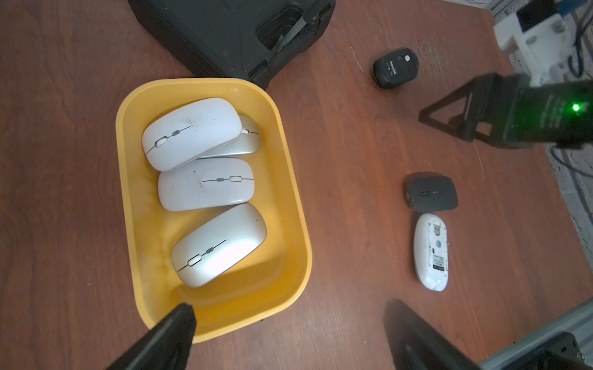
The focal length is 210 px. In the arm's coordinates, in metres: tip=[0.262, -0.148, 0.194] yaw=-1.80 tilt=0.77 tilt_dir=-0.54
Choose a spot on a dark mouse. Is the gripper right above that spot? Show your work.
Dark mouse: pixel (431, 193)
Spot straight below the gripper: (252, 270)
Error right in the image ≈ 0.302 m
Error up in the image ≈ 0.109 m
Image right, in the arm's axes = (cos(yaw), sin(yaw)) = (cos(-1.80), sin(-1.80)) = (-0.227, -0.974)
Image up, in the arm's axes = (-sin(yaw), cos(yaw)) = (0.974, -0.227)
Move = error right × image right + error up × image up = 0.302 × (-0.227, -0.974) + 0.109 × (0.974, -0.227) = (0.038, -0.319) m
New position = tip + move = (0.262, -0.148) + (0.038, -0.319) = (0.300, -0.467) m
Distance to move = √(0.038² + (-0.319)²) = 0.321 m
Lined up (within 0.02 m)? 0.321 ≥ 0.02, so no
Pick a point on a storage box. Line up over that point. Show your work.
Storage box: pixel (260, 287)
Spot straight below the gripper: (252, 270)
Error right in the image ≈ 0.011 m
Error up in the image ≈ -0.019 m
Image right, in the arm's axes = (cos(yaw), sin(yaw)) = (cos(-1.80), sin(-1.80)) = (-0.227, -0.974)
Image up, in the arm's axes = (-sin(yaw), cos(yaw)) = (0.974, -0.227)
Move = error right × image right + error up × image up = 0.011 × (-0.227, -0.974) + (-0.019) × (0.974, -0.227) = (-0.021, -0.006) m
New position = tip + move = (0.262, -0.148) + (-0.021, -0.006) = (0.241, -0.154) m
Distance to move = √((-0.021)² + (-0.006)²) = 0.022 m
Lined up before moving (within 0.02 m)? 0.022 ≥ 0.02, so no
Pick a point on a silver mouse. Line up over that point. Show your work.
Silver mouse: pixel (229, 236)
Spot straight below the gripper: (252, 270)
Error right in the image ≈ -0.030 m
Error up in the image ≈ 0.037 m
Image right, in the arm's axes = (cos(yaw), sin(yaw)) = (cos(-1.80), sin(-1.80)) = (-0.227, -0.974)
Image up, in the arm's axes = (-sin(yaw), cos(yaw)) = (0.974, -0.227)
Move = error right × image right + error up × image up = -0.030 × (-0.227, -0.974) + 0.037 × (0.974, -0.227) = (0.043, 0.021) m
New position = tip + move = (0.262, -0.148) + (0.043, 0.021) = (0.305, -0.127) m
Distance to move = √(0.043² + 0.021²) = 0.048 m
Lined up before moving (within 0.02 m)? 0.048 ≥ 0.02, so no
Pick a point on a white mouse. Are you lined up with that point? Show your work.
White mouse: pixel (202, 125)
Spot straight below the gripper: (252, 270)
Error right in the image ≈ -0.067 m
Error up in the image ≈ 0.151 m
Image right, in the arm's axes = (cos(yaw), sin(yaw)) = (cos(-1.80), sin(-1.80)) = (-0.227, -0.974)
Image up, in the arm's axes = (-sin(yaw), cos(yaw)) = (0.974, -0.227)
Move = error right × image right + error up × image up = -0.067 × (-0.227, -0.974) + 0.151 × (0.974, -0.227) = (0.162, 0.031) m
New position = tip + move = (0.262, -0.148) + (0.162, 0.031) = (0.424, -0.117) m
Distance to move = √(0.162² + 0.031²) = 0.165 m
Lined up (within 0.02 m)? 0.165 ≥ 0.02, so no
